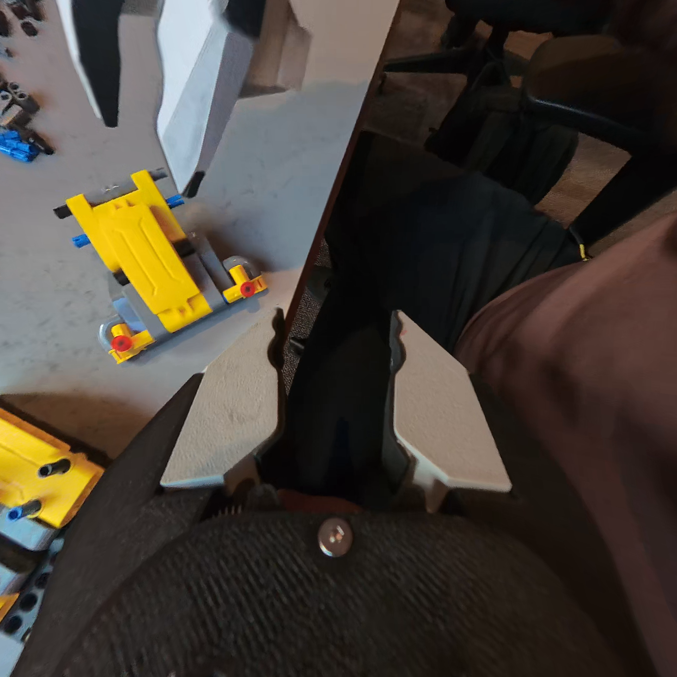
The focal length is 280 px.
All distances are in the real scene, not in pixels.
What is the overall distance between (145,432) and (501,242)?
333 mm

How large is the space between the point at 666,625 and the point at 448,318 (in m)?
0.219

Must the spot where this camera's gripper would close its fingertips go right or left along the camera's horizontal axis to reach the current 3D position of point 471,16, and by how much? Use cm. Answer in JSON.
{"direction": "right", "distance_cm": 30.5}

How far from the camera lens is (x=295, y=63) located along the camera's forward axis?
0.385 ft

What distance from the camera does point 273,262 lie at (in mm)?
176

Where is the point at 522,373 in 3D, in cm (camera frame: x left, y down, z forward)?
(-11.5, 2.2, 17.8)

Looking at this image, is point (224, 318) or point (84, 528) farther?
point (224, 318)

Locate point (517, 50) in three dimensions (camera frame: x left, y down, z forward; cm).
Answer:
(-70.8, -114.0, 112.4)

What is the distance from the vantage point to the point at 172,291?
0.142 meters

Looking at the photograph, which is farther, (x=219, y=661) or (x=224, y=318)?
(x=224, y=318)

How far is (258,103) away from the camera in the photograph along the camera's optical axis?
0.654 feet

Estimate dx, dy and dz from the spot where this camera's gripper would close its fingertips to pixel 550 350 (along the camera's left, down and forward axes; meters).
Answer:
(-0.128, 0.022, 0.019)

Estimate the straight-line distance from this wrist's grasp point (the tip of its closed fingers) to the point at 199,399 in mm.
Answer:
87

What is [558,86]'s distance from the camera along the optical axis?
23.2cm

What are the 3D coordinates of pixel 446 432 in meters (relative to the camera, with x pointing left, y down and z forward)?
(-0.028, 0.024, 0.073)

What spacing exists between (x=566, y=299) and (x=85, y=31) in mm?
265

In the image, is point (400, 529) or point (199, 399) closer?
point (400, 529)

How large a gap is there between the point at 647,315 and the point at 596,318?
2.0cm

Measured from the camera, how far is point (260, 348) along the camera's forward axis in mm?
102

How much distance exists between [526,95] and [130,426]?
0.373 metres

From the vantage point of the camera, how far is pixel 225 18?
79 millimetres

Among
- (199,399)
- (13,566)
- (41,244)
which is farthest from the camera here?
(41,244)

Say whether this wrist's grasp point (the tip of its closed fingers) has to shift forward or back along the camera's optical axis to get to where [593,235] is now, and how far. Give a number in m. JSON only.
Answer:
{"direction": "forward", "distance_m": 0.211}

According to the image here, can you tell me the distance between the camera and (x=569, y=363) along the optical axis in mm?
159

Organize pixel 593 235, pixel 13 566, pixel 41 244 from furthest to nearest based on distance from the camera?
1. pixel 593 235
2. pixel 41 244
3. pixel 13 566

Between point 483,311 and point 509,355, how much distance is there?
0.090 meters

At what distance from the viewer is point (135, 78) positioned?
19.3 cm
